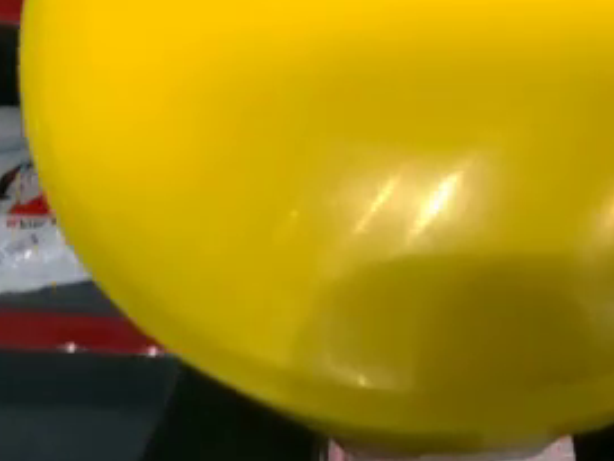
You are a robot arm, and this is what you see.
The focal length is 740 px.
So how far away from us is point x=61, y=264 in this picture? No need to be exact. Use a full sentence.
In this image, the depth of point x=61, y=264 is roughly 31 in.
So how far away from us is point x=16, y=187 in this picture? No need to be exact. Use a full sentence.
In this image, the depth of point x=16, y=187 is roughly 32 in.
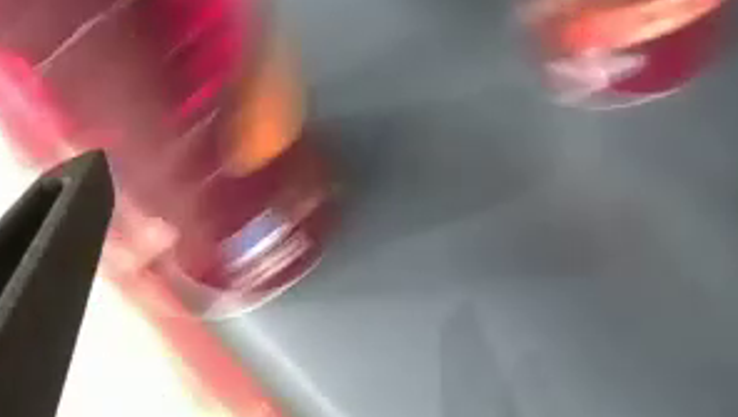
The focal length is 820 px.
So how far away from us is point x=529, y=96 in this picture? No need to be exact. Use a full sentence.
In this image, the depth of point x=529, y=96 is roughly 11 in.
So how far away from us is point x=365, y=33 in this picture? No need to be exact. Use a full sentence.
In this image, the depth of point x=365, y=33 is roughly 12 in.
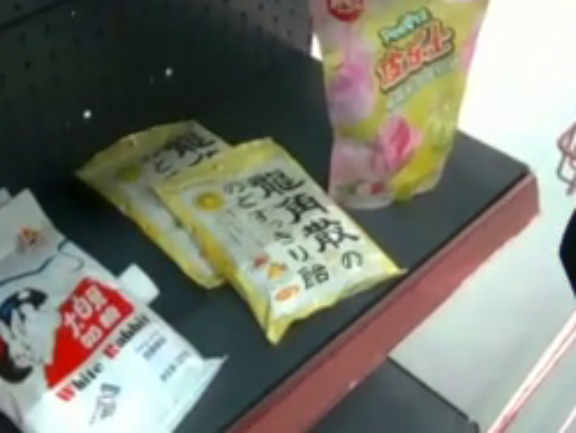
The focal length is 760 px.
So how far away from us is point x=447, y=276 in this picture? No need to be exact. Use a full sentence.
In this image, the depth of point x=447, y=276 is roughly 26 in.
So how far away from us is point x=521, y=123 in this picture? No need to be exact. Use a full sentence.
In this image, the depth of point x=521, y=123 is roughly 72 in.
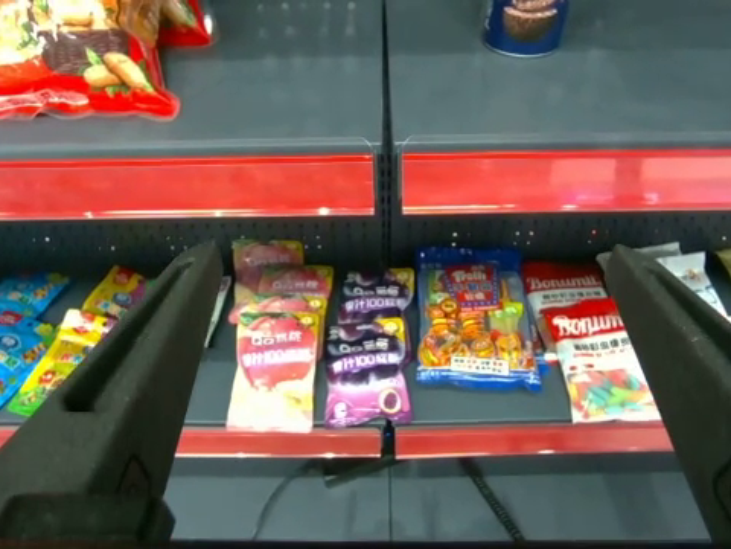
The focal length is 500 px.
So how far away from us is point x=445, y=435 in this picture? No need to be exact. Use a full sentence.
In this image, the depth of point x=445, y=435 is roughly 25 in.
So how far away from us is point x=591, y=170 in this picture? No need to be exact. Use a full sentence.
In this image, the depth of point x=591, y=170 is roughly 13 in.
